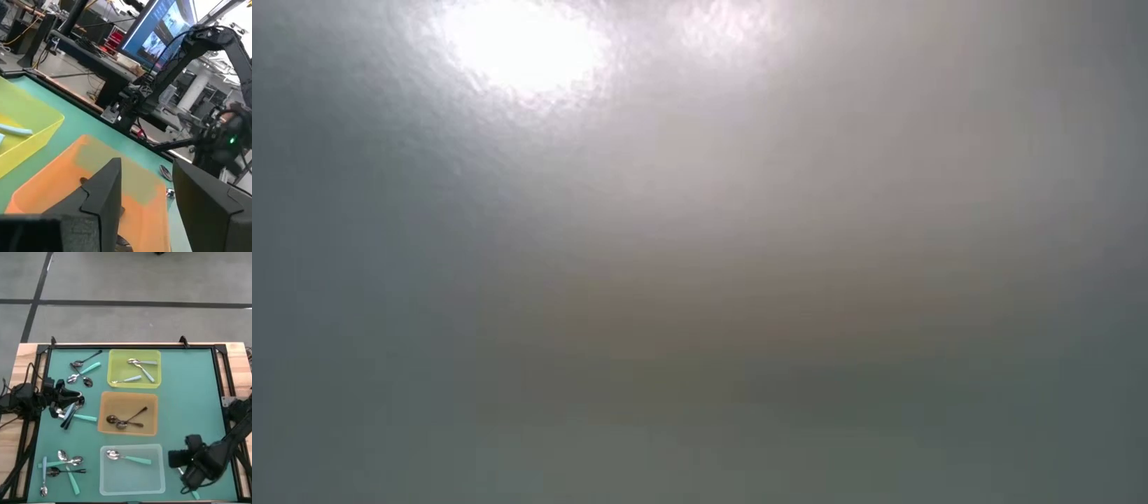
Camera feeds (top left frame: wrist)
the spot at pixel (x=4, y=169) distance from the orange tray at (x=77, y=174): 0.139 metres
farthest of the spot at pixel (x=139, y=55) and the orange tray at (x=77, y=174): The spot at pixel (x=139, y=55)
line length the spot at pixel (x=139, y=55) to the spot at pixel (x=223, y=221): 1.079 metres
